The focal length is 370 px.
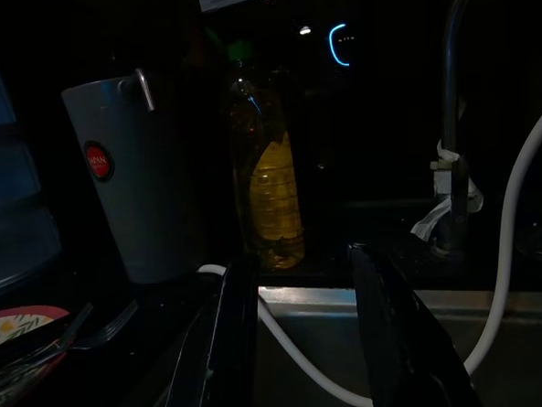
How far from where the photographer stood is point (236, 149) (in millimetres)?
432

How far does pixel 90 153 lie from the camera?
411 millimetres

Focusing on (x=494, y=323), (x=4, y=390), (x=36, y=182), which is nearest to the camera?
(x=4, y=390)

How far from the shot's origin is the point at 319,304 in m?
0.40

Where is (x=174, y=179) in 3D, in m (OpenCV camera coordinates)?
(-0.113, -0.028, 0.428)

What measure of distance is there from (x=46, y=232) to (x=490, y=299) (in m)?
0.59

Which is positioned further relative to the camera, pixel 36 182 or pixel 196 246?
pixel 36 182

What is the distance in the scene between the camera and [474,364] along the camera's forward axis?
33.4 centimetres

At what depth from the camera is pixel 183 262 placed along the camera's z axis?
1.467 feet

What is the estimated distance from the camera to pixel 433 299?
0.37 m

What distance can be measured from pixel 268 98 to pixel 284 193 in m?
0.11

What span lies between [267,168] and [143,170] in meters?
0.14

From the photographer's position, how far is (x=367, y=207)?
0.46 m

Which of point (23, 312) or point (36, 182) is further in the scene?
point (36, 182)

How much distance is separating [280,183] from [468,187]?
197 mm

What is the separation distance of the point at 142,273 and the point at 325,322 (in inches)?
8.85

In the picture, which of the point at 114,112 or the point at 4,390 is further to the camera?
the point at 114,112

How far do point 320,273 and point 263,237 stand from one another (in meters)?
0.08

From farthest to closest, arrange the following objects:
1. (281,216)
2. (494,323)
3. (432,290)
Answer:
(281,216)
(432,290)
(494,323)

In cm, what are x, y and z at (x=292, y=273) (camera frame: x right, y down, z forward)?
(2.7, 8.3, 43.7)

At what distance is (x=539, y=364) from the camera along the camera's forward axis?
0.33 meters

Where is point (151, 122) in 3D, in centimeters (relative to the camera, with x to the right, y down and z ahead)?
(-13.1, -8.9, 40.1)

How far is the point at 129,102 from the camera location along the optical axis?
0.39m
